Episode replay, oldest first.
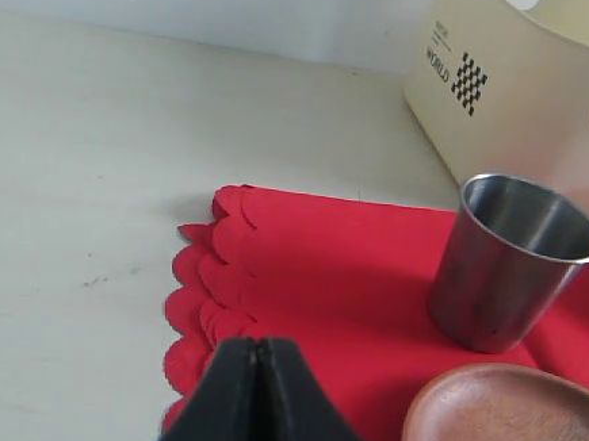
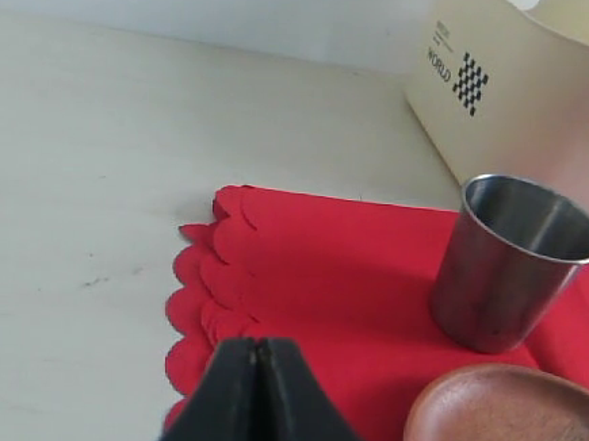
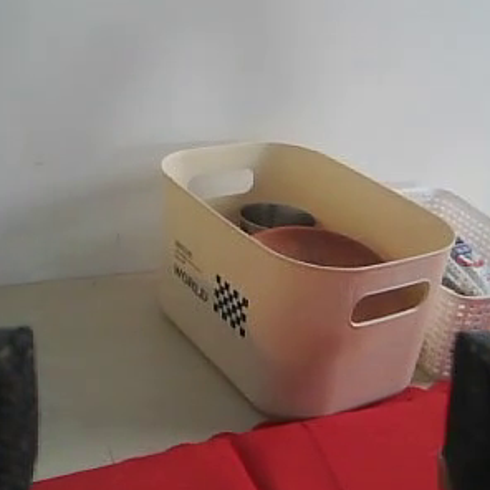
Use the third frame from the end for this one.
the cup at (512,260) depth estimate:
33 cm.
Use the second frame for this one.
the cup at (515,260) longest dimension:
10 cm.
